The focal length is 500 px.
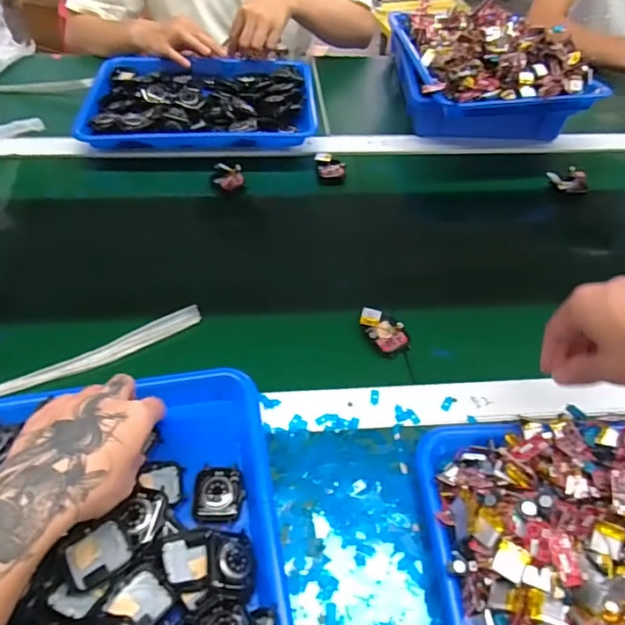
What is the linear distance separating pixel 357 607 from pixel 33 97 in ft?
2.65

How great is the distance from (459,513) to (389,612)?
8.5 cm

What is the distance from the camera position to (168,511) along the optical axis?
0.37m

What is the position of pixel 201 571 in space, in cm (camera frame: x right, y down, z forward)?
(-7.8, 18.1, 35.2)

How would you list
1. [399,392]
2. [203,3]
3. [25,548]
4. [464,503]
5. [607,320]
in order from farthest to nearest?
[203,3] > [399,392] > [464,503] > [607,320] > [25,548]

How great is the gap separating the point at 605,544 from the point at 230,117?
0.64 metres

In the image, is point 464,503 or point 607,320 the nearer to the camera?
point 607,320

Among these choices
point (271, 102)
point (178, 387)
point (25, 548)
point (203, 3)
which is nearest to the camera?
point (25, 548)

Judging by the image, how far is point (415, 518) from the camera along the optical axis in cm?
39.9

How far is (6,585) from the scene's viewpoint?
253 millimetres

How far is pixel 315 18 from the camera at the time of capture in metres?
0.84

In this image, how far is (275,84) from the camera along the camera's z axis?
748 mm

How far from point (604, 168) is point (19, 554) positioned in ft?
3.92

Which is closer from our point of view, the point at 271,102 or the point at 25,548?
the point at 25,548

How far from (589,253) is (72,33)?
1.14m

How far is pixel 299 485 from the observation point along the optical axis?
1.346 ft

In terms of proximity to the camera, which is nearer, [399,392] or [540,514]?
[540,514]

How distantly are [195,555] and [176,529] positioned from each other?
0.075ft

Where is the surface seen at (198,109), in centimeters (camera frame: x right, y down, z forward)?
(-15.8, -28.2, 70.0)

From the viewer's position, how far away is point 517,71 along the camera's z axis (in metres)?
0.65

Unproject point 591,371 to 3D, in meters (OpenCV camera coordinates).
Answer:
(0.189, 0.040, 0.341)

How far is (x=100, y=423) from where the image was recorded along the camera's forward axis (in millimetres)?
325

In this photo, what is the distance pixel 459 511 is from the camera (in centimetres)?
36.6
